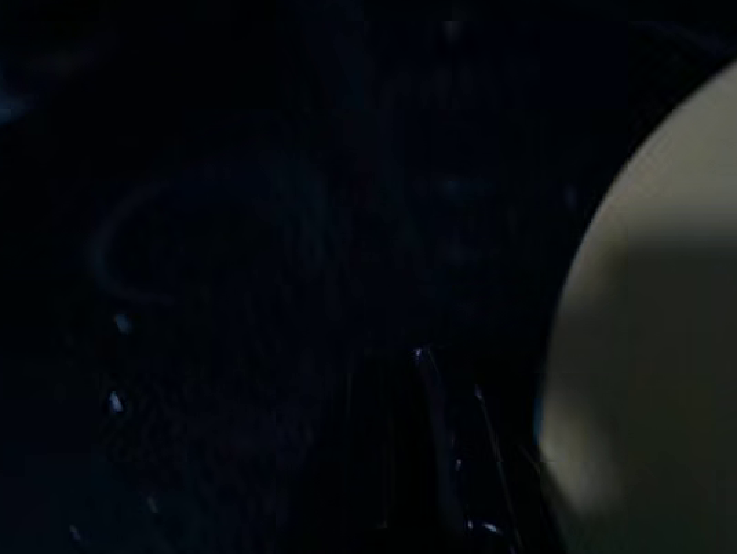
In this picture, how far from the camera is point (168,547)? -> ~12cm
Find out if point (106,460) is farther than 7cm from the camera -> yes
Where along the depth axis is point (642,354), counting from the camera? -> ~10cm
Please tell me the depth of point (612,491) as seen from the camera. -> ~9cm
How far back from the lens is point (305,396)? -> ~12cm
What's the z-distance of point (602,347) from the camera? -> ~10cm
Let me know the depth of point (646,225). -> ~10cm
